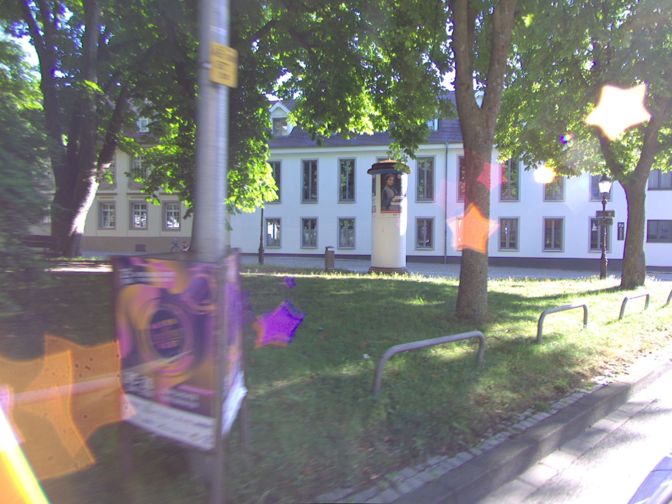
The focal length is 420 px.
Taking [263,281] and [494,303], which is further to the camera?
[263,281]

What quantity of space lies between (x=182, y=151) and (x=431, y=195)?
16281mm

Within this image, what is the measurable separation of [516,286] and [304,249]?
57.2 ft

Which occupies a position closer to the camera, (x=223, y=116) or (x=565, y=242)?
(x=223, y=116)

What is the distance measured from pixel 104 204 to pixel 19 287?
2736cm

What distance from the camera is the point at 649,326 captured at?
21.6ft

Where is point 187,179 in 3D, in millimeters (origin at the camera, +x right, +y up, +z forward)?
(-4915, 2300, 13925)

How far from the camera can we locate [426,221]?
85.0ft

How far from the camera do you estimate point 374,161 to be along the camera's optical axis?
15818 mm

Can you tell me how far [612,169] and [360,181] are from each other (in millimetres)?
15333

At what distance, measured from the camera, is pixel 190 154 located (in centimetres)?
1281

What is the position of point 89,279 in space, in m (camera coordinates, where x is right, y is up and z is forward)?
(-4.39, -0.48, 7.52)

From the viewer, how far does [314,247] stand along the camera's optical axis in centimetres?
2727

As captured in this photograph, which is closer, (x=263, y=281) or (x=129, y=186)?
(x=263, y=281)

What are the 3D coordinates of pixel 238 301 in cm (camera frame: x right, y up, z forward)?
(-151, -75, 655)

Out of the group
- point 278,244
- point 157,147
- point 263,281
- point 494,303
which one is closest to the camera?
point 494,303

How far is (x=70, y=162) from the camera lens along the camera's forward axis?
15641mm

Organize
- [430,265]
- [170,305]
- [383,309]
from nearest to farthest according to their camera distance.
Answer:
[170,305] → [383,309] → [430,265]

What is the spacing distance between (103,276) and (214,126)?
7046 mm

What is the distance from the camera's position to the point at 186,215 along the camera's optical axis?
14.4 m

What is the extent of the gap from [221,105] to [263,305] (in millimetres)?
4456

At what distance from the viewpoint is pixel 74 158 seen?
15.7m

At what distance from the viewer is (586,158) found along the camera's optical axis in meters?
15.8
